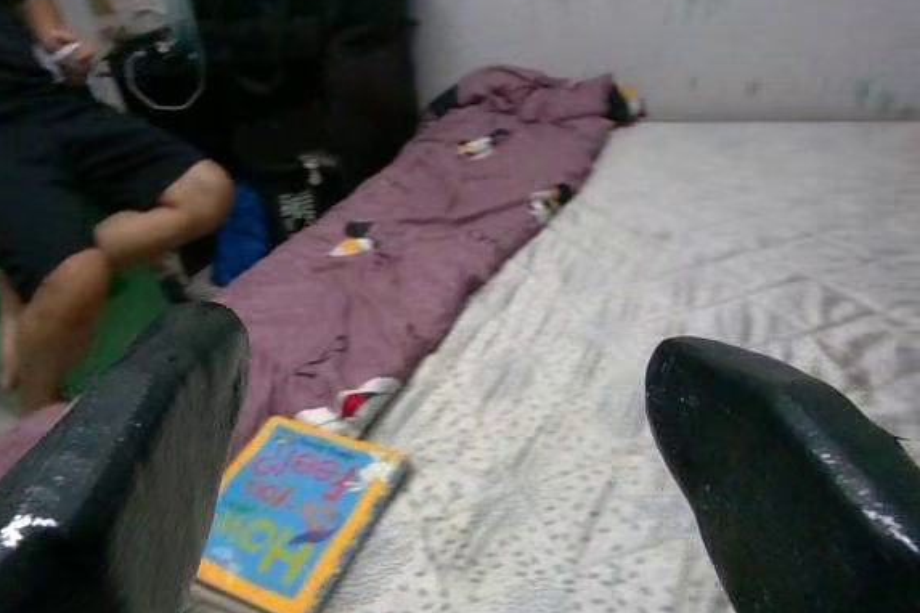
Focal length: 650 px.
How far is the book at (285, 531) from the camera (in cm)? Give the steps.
Actual size: about 17.9 cm
Opposite edges: (250, 602), (334, 436)
Size in pixels = sqrt((334 - 250)^2 + (602 - 436)^2) = 186 px
Depth = focal length * actual size / size in pixels = 650 * 17.9 / 186 = 62.6 cm
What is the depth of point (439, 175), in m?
1.236
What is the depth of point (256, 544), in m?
0.570
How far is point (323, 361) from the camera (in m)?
0.755
